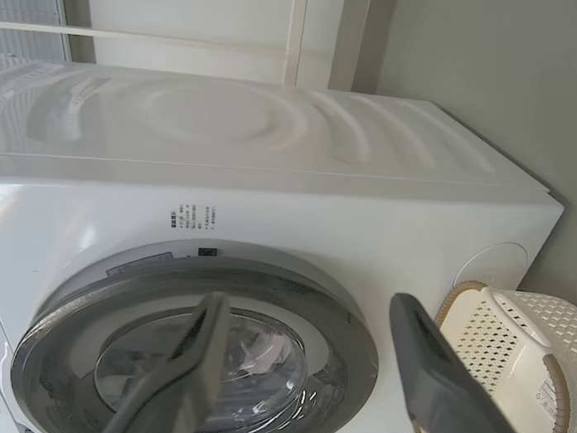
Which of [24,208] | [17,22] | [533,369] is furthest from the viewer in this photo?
[17,22]

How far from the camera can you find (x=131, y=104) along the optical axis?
0.568 m

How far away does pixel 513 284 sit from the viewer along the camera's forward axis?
537mm

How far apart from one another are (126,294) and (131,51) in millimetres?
1010

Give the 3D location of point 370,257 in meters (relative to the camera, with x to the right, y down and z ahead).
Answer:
(0.096, 0.049, 0.474)

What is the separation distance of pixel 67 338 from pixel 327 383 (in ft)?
1.117

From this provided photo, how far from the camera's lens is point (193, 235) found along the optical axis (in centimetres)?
42.6

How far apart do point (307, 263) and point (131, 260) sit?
0.186m

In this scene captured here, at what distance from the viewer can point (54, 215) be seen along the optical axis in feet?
1.272

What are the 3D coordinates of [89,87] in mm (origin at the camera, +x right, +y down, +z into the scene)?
(-284, -182, 609)

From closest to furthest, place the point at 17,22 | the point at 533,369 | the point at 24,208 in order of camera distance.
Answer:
1. the point at 24,208
2. the point at 533,369
3. the point at 17,22

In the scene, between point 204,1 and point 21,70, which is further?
point 204,1

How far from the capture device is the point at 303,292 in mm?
428

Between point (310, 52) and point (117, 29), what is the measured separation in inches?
21.17

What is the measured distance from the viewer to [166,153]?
0.451 metres

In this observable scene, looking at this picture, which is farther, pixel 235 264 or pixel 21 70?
pixel 21 70

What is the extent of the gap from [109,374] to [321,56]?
3.579 feet

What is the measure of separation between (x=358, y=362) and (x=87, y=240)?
1.158 feet

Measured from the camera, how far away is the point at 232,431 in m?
0.631

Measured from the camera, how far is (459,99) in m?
0.762

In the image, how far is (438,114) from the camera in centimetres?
77.1

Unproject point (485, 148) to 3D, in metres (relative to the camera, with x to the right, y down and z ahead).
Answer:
(0.300, -0.104, 0.632)

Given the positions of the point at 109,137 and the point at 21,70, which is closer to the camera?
the point at 109,137
